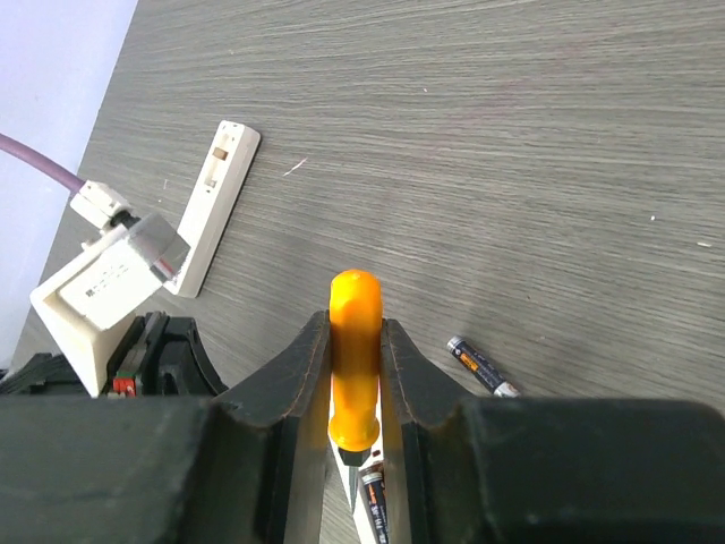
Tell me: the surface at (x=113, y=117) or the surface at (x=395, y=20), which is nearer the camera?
the surface at (x=395, y=20)
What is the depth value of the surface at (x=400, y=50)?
11.8 inches
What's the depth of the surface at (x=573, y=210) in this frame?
8.4 inches
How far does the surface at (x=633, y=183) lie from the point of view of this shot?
7.8 inches
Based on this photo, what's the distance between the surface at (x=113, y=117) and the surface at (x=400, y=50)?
17.1 inches
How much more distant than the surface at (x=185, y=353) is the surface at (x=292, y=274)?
4.2 inches
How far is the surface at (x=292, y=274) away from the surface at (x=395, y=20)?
7.5 inches
